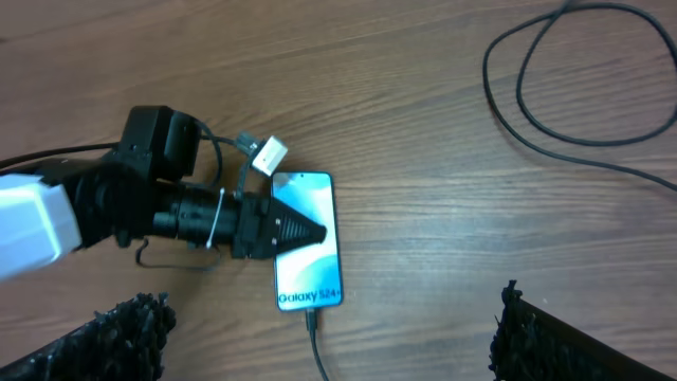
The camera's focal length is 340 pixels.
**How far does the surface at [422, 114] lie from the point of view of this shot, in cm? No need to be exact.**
43cm

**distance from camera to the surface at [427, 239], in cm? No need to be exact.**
39cm

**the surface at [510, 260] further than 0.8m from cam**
No

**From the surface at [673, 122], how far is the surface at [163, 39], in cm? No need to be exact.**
72cm

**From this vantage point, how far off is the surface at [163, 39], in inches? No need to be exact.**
23in

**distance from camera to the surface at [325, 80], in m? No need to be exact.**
0.48m

